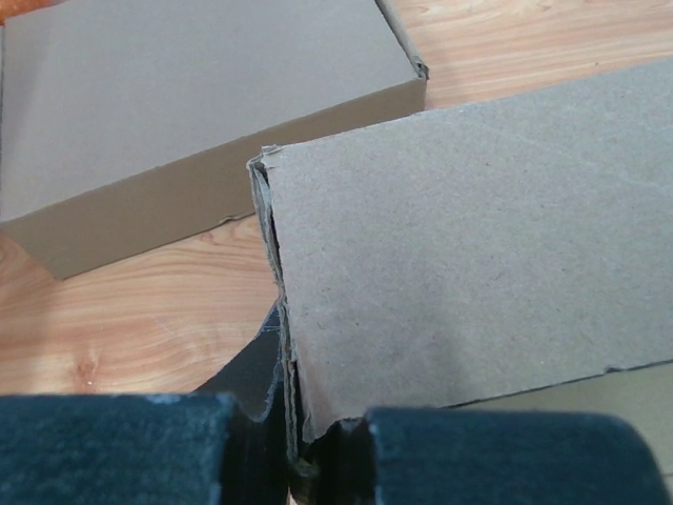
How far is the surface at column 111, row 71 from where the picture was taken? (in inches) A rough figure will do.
11
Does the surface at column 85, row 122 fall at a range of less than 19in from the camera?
yes
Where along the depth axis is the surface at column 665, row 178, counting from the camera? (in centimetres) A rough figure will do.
8
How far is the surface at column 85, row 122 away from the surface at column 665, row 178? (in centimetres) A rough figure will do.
29
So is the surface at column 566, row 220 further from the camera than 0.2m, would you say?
no
